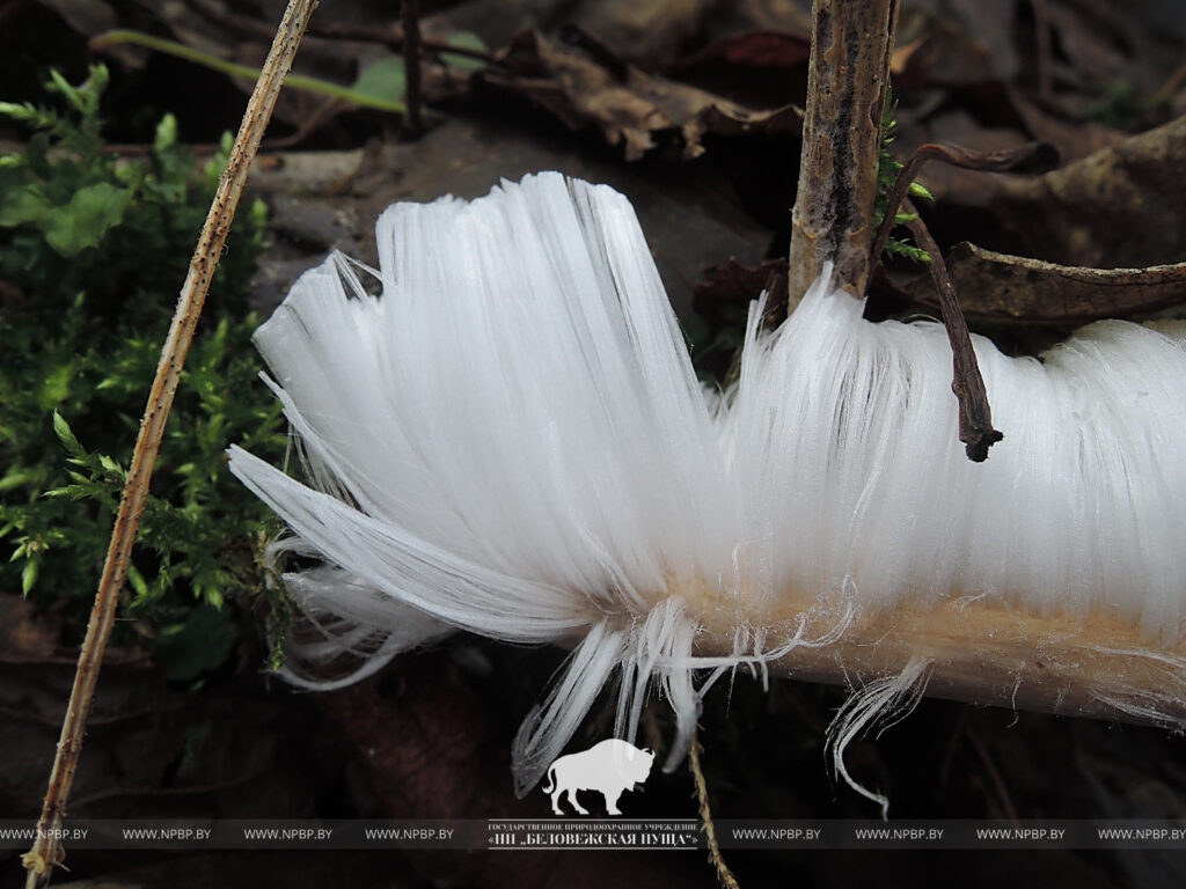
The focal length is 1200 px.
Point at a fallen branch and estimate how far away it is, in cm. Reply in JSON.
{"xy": [967, 161], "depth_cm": 16.2}
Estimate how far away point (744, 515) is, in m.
0.158
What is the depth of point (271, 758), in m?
0.197
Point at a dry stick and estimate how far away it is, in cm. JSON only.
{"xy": [959, 352], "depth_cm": 14.8}
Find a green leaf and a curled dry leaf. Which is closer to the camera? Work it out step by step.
Green leaf: at (86, 218), depth ~ 19.3 cm
Curled dry leaf: at (626, 97), depth ~ 21.6 cm
Depths: 19.3 < 21.6
Closer to the camera: green leaf
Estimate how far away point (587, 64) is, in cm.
22.4
